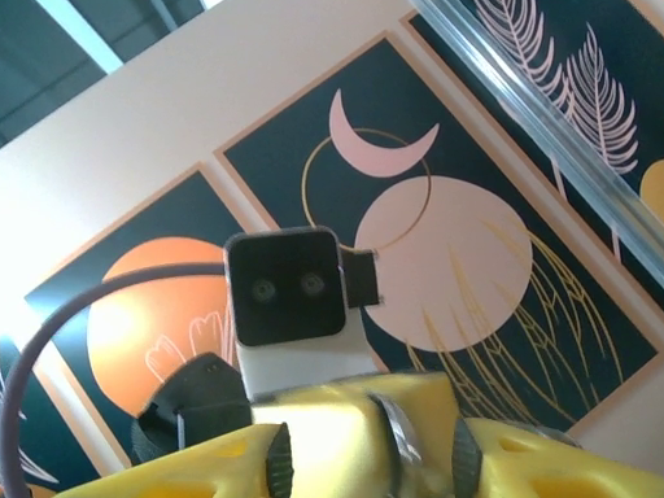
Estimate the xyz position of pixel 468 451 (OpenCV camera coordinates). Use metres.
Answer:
(0.022, 0.033, 0.082)

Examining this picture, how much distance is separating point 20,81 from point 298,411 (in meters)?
3.48

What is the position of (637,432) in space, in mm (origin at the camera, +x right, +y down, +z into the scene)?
(408, 245, 653)

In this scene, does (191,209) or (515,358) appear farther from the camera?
(191,209)

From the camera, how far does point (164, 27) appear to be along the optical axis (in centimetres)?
316.2

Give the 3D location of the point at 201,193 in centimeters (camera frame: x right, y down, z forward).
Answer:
(-18.8, -7.9, 75.5)

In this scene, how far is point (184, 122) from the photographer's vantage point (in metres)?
0.78

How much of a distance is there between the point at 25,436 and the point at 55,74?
9.730 feet

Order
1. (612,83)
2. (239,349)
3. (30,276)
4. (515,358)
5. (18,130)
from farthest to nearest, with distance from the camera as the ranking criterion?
(18,130) > (30,276) > (515,358) > (612,83) > (239,349)

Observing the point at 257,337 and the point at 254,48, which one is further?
the point at 254,48

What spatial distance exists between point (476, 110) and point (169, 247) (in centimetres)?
49.1

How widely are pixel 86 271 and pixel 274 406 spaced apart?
709 millimetres

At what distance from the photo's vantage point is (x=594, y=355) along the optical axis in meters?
0.68

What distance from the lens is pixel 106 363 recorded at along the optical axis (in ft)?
2.35

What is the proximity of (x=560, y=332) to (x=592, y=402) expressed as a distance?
10.1 cm

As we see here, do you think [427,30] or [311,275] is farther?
[427,30]

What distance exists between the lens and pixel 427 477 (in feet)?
0.32

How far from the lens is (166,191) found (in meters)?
0.76

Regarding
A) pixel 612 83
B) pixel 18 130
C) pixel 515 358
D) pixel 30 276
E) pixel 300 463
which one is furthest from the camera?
pixel 18 130

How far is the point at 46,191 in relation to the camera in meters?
0.77

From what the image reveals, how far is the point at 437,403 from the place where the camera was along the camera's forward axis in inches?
4.45

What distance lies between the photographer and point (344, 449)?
10.0cm

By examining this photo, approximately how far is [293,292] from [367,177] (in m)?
0.57
